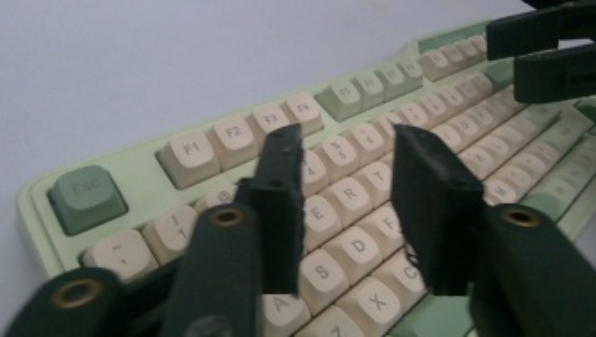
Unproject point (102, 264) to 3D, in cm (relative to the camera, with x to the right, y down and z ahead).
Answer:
(-5.7, 2.8, 11.5)

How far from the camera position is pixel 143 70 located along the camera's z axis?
22.9 cm

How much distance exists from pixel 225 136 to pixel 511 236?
0.373 ft

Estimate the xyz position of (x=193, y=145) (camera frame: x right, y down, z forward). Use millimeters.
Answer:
(-40, -9, 148)

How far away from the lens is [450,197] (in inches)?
2.88

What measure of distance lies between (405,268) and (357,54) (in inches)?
7.82

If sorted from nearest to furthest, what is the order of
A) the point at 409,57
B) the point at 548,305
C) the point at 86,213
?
1. the point at 548,305
2. the point at 86,213
3. the point at 409,57

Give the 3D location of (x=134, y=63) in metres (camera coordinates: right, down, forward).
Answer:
(-0.097, -0.063, 0.231)

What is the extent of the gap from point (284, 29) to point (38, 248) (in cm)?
23.1

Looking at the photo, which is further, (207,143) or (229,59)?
(229,59)

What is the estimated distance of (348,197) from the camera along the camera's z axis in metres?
0.158

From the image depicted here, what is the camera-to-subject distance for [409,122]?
0.197 metres

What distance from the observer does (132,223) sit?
133mm

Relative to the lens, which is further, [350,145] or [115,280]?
[350,145]

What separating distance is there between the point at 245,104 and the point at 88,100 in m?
0.083

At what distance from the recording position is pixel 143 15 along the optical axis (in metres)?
0.266

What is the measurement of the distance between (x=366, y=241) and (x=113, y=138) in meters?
0.132

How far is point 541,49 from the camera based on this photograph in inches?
8.80

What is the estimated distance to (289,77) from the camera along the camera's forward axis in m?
0.257

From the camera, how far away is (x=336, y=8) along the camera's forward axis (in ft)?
1.126

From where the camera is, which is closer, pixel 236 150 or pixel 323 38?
pixel 236 150

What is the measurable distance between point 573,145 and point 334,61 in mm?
165

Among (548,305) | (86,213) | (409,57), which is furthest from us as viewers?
(409,57)
